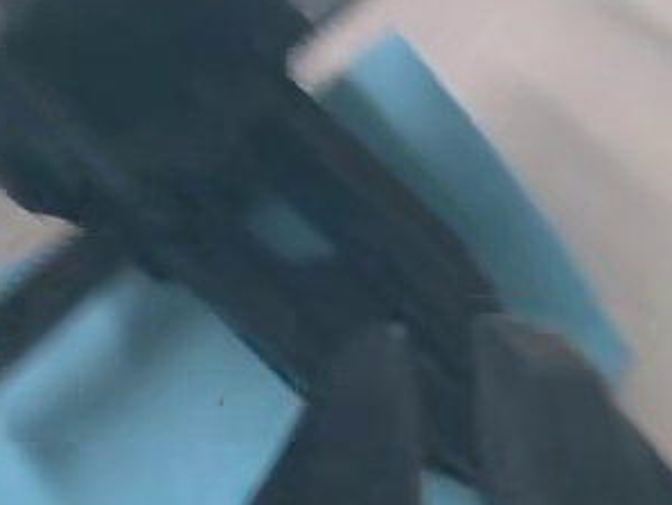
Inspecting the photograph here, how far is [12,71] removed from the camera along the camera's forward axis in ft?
0.371

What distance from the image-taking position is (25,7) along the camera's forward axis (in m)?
0.110

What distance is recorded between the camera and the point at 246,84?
130 mm

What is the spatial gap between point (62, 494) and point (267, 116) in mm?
90

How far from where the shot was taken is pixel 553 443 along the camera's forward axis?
7.0cm

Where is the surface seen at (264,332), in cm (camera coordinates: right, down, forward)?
(-1.1, 1.2, 13.8)

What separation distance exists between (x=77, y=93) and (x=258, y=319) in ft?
0.143

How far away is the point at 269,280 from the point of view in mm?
140

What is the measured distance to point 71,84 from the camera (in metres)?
0.117

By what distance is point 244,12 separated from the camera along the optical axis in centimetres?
12.8

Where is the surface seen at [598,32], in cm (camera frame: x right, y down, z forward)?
(6.9, -5.8, 22.9)

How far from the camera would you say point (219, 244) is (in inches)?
5.41

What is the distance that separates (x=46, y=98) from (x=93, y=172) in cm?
1.3

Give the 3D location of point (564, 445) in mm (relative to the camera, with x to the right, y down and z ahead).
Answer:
(18, 15, 70)

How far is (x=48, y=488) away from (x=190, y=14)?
0.103m

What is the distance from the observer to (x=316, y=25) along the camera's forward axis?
14.1 centimetres
